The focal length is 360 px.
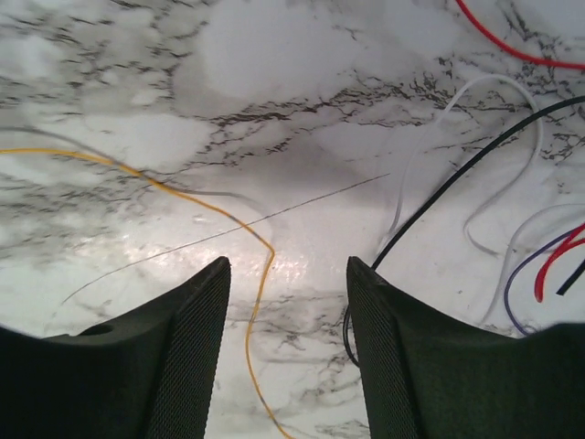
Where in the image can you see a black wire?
(457,174)

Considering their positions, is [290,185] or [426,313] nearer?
[426,313]

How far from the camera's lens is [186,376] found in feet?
0.30

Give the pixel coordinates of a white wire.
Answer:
[538,137]

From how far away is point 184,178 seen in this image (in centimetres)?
16.9

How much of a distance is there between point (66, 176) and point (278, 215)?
0.334ft

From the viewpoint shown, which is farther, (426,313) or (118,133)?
(118,133)

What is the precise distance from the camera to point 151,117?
158 millimetres

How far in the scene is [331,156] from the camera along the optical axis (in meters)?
0.17

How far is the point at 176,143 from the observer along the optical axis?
0.532 ft

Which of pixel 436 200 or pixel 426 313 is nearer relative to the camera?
pixel 426 313

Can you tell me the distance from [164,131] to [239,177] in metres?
0.04

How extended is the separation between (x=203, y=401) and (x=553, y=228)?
18.2cm

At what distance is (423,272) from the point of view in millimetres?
190

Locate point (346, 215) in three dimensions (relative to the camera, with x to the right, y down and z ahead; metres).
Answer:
(0.026, -0.003, 0.177)

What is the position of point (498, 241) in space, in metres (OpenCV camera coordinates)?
(0.105, 0.011, 0.183)

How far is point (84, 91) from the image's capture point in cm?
15.3

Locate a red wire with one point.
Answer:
(512, 50)

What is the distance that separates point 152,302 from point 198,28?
0.364 feet

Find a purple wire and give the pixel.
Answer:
(513, 275)

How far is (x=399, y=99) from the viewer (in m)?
0.16
